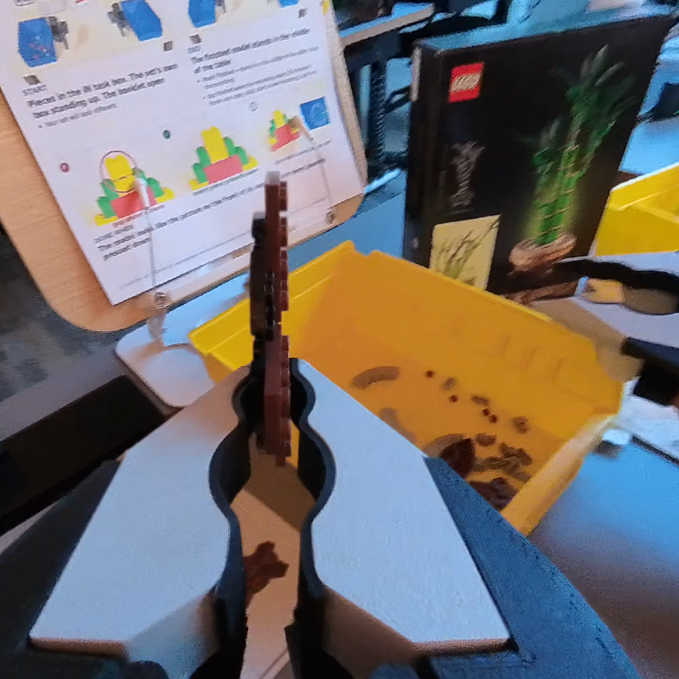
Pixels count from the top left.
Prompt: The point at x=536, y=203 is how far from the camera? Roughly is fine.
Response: It's roughly 53 centimeters from the lens.

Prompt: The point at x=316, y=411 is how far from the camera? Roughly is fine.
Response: It's roughly 11 centimeters from the lens.

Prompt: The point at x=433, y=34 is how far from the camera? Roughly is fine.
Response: It's roughly 295 centimeters from the lens.

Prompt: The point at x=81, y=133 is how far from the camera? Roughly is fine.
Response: It's roughly 36 centimeters from the lens.

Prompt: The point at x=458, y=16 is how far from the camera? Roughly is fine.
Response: It's roughly 313 centimeters from the lens.

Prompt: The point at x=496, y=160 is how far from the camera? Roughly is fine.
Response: It's roughly 50 centimeters from the lens.

